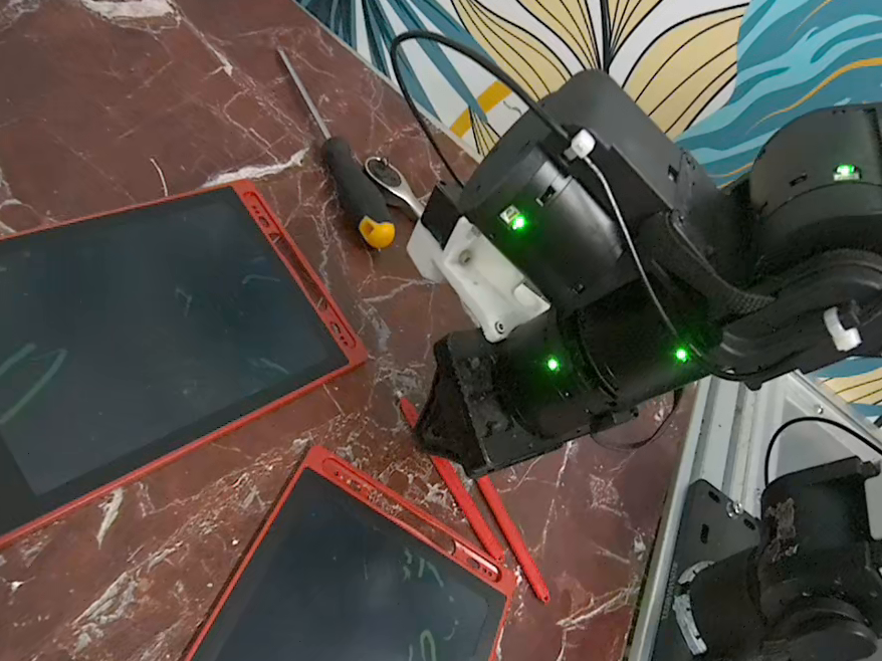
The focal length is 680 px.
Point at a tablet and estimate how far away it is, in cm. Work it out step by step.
Pixel: (65, 350)
Opposite edges: (52, 227), (169, 459)
Size in the image = √((169 - 52)² + (459 - 227)²) = 260 px
True size ≈ 14.2 cm
Depth = focal length · true size / size in the image = 680 · 14.2 / 260 = 37.1 cm
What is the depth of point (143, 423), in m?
0.349
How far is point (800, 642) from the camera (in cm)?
35.9
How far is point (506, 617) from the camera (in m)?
0.398
